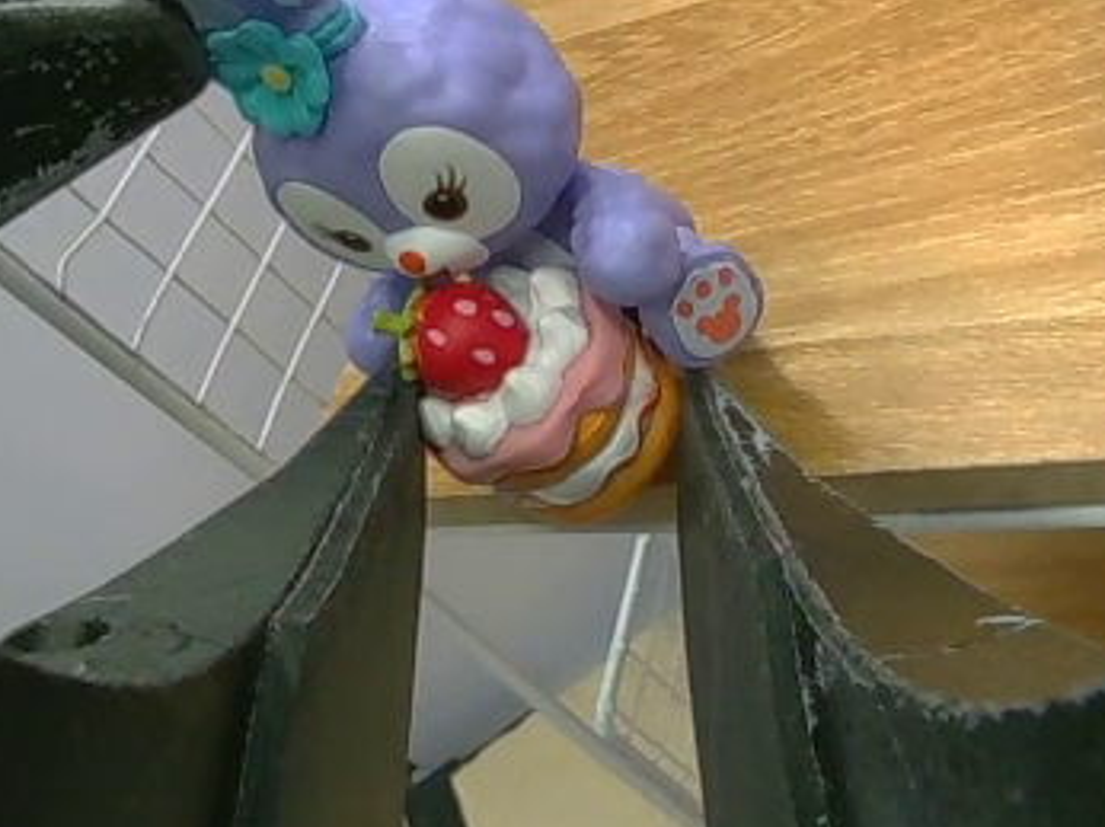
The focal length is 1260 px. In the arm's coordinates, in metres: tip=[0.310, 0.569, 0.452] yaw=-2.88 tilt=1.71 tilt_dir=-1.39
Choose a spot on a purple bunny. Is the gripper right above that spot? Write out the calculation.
Purple bunny: at (416, 113)
Spot straight below the gripper: (553, 397)
Gap right in the image ≈ 0.010 m (as if seen from straight overhead; perspective puts the point's pixel left of the landing spot)
Gap up in the image ≈ -0.002 m
Image right, in the arm's axes = (cos(yaw), sin(yaw)) = (cos(-2.88), sin(-2.88)) = (-0.966, -0.259)
Image up, in the arm's axes = (-sin(yaw), cos(yaw)) = (0.259, -0.966)
Move = gap right × image right + gap up × image up = 0.010 × (-0.966, -0.259) + (-0.002) × (0.259, -0.966) = (-0.010, -0.001) m
Target = tip + move = (0.310, 0.569) + (-0.010, -0.001) = (0.300, 0.568) m
Distance to move = √((-0.010)² + (-0.001)²) = 0.010 m
Lined up (within 0.02 m)? 0.010 < 0.02, so yes
